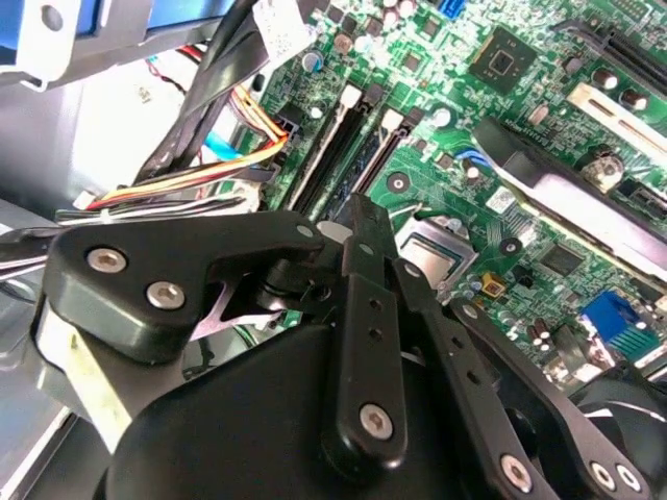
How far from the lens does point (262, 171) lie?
0.184 metres

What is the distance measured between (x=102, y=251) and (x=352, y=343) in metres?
0.050

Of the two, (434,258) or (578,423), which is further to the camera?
(434,258)

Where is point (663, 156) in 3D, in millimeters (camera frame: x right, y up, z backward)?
(152, 41, -187)

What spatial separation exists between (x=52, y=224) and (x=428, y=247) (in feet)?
0.730

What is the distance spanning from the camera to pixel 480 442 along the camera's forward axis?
0.230 feet

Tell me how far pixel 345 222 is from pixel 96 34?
10.4cm

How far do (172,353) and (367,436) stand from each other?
1.48 inches

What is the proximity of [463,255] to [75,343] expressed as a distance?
7.77 inches

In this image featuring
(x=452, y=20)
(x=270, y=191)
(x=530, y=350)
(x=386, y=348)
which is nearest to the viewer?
(x=386, y=348)

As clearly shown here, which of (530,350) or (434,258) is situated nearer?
(434,258)

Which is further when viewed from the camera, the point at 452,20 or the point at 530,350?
the point at 530,350

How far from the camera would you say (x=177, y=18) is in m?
0.112

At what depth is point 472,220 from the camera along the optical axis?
22.4 cm

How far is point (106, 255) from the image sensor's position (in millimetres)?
76

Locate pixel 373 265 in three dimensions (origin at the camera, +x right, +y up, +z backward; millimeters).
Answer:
(12, -5, -120)

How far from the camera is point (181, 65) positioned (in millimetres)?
147

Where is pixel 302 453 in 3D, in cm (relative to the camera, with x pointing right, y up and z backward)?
(-0.4, -3.1, -6.2)

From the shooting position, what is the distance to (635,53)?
0.171 metres

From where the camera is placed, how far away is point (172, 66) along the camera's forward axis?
0.488ft

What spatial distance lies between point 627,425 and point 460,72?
0.603 feet

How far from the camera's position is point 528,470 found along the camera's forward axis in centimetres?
7.0

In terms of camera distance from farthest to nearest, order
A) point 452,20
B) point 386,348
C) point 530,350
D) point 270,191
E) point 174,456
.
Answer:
point 530,350
point 270,191
point 452,20
point 386,348
point 174,456
